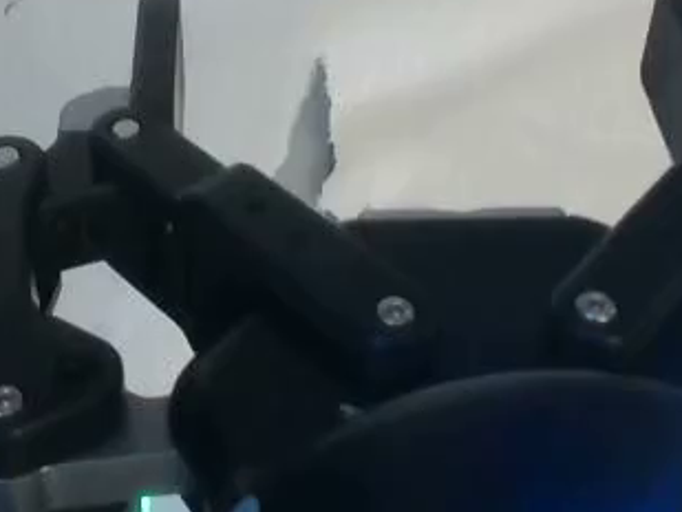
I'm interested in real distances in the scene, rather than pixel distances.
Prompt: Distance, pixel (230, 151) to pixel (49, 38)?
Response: 4.5 inches

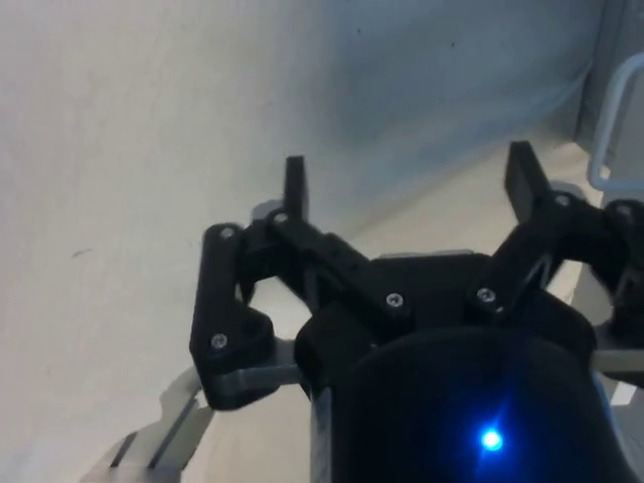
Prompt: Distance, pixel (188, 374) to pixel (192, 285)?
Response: 4.3 inches

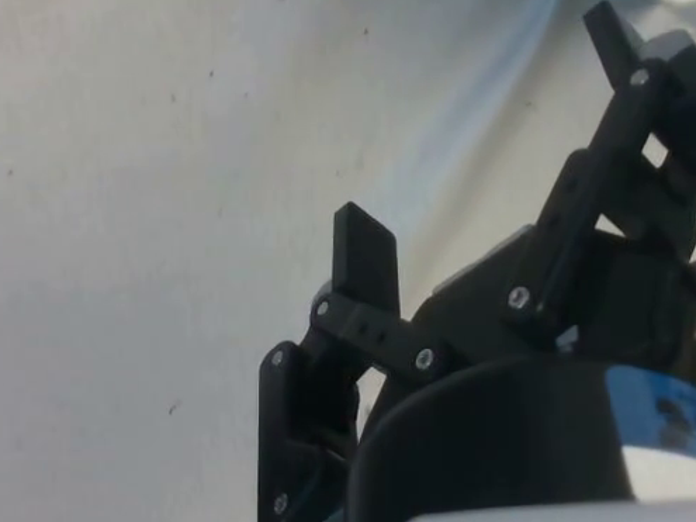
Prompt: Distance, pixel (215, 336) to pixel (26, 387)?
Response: 5.8 inches

